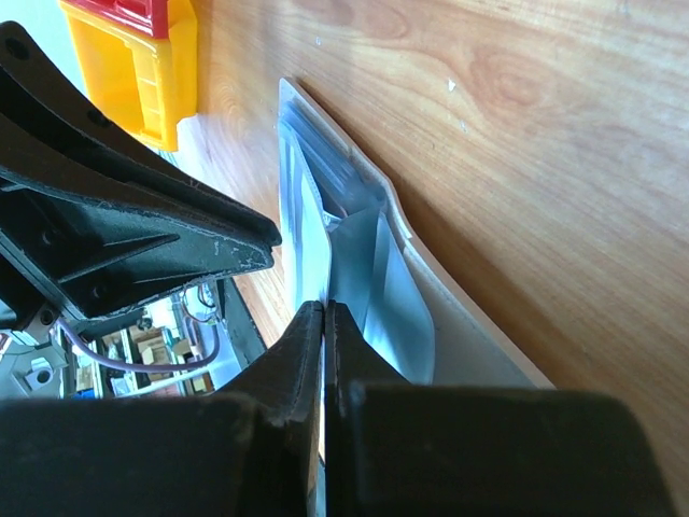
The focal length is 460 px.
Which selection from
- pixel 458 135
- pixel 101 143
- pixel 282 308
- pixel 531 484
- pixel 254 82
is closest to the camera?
pixel 531 484

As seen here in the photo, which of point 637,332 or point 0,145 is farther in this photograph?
point 0,145

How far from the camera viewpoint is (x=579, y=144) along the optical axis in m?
0.078

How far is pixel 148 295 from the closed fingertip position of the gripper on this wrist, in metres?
0.075

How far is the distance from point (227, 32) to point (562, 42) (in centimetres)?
21.2

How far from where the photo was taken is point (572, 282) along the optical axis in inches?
3.42

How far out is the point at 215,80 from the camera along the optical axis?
294 mm

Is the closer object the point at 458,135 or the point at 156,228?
the point at 458,135

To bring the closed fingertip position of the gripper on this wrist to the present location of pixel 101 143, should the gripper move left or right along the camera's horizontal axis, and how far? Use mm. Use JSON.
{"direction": "left", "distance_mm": 74}

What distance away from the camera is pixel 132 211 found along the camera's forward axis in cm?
15.5

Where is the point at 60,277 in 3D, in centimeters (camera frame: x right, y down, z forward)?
(-10.6, 0.7, 16.7)

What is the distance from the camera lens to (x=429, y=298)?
123mm

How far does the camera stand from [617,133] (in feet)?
0.236

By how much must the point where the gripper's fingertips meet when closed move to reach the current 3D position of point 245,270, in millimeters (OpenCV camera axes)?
(-25, -12, 30)

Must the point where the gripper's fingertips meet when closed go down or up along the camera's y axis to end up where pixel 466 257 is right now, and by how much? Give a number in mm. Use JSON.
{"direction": "up", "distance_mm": 17}

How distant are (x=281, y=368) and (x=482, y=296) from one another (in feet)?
0.170

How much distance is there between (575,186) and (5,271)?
190 mm

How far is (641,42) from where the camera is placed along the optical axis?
0.066 meters

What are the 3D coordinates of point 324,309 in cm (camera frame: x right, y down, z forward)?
(-0.6, 1.5, 13.4)

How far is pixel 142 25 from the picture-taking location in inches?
10.11

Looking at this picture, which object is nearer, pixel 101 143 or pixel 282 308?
pixel 101 143

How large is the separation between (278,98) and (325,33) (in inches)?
2.28

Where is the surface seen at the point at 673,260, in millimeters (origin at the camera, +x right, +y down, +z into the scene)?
(48, 0, 70)

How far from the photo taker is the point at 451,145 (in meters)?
0.107

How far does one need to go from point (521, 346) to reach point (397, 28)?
0.264 ft

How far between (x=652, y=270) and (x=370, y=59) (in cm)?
8.8

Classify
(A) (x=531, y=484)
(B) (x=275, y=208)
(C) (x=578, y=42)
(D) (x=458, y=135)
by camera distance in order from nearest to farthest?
(A) (x=531, y=484) → (C) (x=578, y=42) → (D) (x=458, y=135) → (B) (x=275, y=208)
